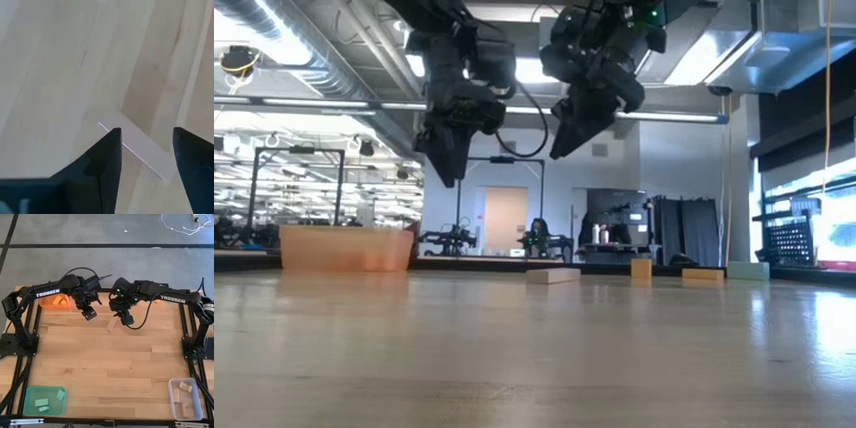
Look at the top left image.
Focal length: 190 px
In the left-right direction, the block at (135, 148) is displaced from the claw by 0.1 inches to the left.
